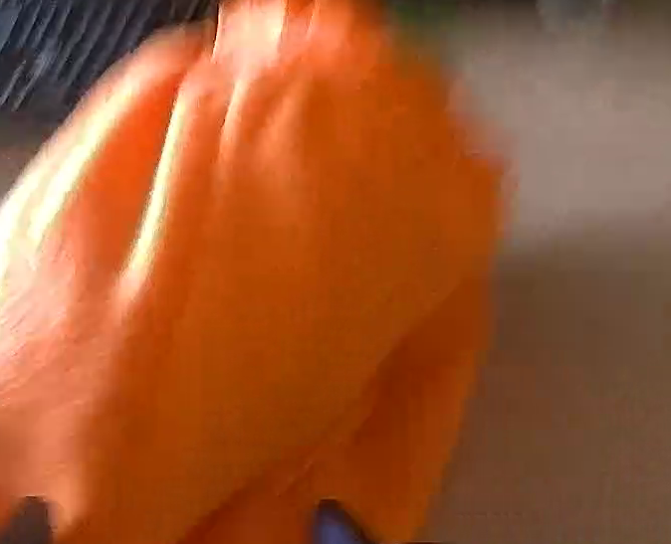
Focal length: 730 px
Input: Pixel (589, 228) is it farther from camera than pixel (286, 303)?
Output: yep
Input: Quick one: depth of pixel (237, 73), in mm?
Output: 179
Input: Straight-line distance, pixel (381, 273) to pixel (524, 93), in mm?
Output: 242
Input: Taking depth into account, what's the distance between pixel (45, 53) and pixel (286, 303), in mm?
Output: 390
